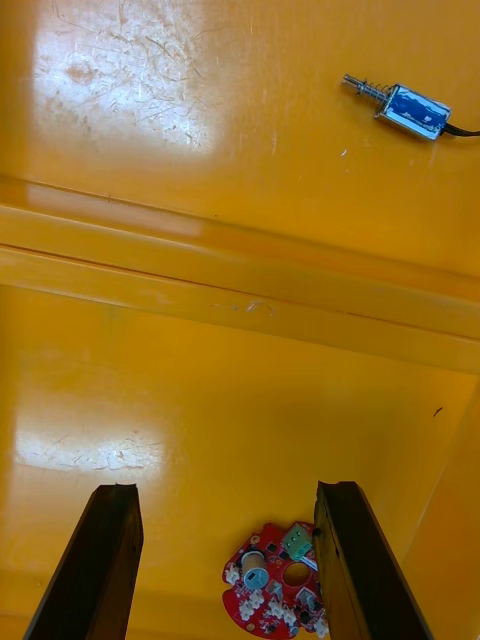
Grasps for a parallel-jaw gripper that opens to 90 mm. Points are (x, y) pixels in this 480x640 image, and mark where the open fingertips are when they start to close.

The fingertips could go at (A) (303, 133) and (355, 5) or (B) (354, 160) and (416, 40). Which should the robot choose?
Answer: B

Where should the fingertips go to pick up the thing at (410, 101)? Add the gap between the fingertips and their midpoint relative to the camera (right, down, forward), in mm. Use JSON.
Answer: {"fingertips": [[375, 145], [413, 67]], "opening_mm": 38, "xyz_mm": [80, -99, 190]}

